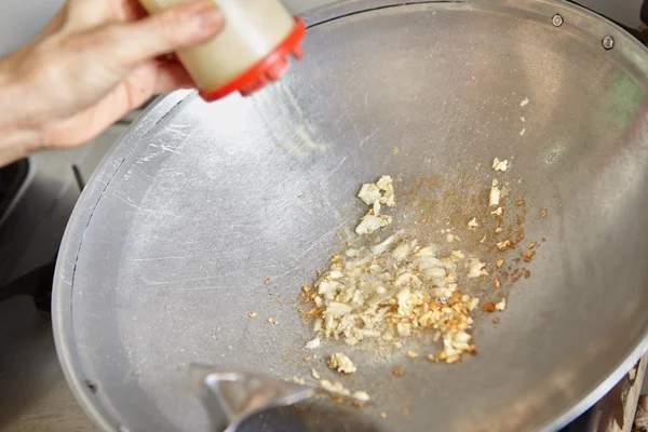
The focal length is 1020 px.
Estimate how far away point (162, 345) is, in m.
0.631
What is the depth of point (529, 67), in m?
0.656
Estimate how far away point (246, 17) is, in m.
0.534
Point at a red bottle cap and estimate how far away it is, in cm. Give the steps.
Position in the image: (264, 67)
Edges: (206, 100), (305, 34)
Span in pixels = √((305 − 206)² + (100 − 34)²) = 119 px
Real span ≈ 6.3 cm
Distance = focal length × real span / span in pixels = 1020 × 6.3 / 119 = 54.0 cm
